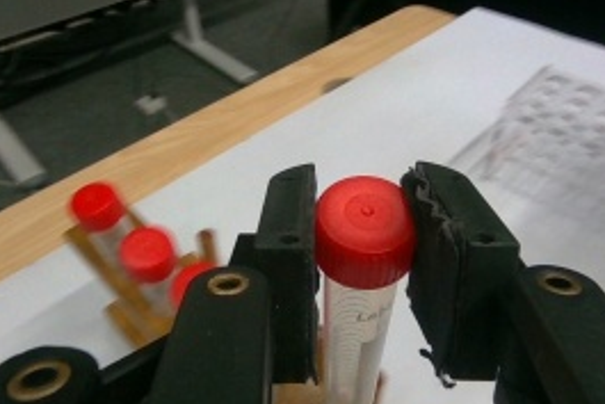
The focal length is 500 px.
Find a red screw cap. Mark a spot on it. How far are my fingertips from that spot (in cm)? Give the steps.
Where the fingertips would meet: pixel (359, 222), depth ≈ 11.4 cm
Red screw cap: pixel (97, 206), depth ≈ 20.5 cm
Ahead = object depth − fingertip depth = 20.5 − 11.4 = 9.1 cm
Right of the fingertips ≈ -10.1 cm
Down from the fingertips ≈ -0.1 cm
Distance = √(ahead² + right² + down²) = √(9.1² + (-10.1)² + (-0.1)²) = 13.6 cm
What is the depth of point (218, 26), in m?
2.03
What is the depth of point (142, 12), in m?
2.15
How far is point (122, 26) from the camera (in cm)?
205.3
